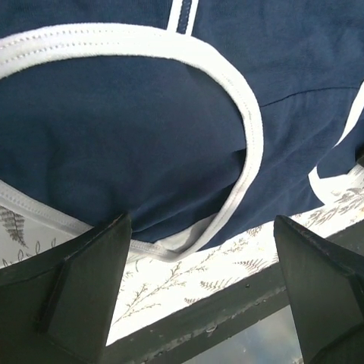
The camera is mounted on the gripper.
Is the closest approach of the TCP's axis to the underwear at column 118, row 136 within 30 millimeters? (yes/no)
No.
